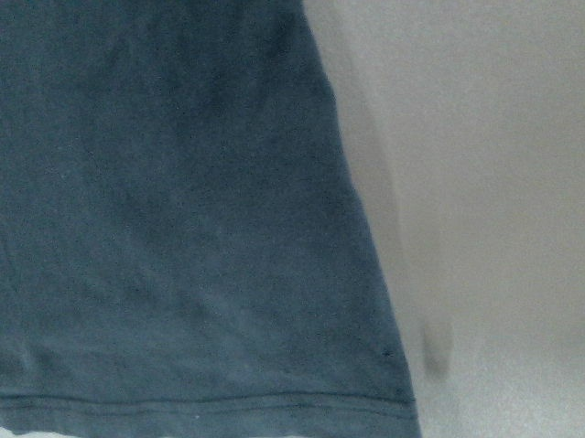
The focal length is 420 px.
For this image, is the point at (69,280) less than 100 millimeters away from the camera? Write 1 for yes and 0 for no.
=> 0
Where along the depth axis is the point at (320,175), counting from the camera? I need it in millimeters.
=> 151 millimeters
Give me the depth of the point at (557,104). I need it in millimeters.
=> 129 millimeters
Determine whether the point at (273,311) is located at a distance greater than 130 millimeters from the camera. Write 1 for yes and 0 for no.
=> 1
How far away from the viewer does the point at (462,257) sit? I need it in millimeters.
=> 149 millimeters
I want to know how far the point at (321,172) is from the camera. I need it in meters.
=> 0.150 meters
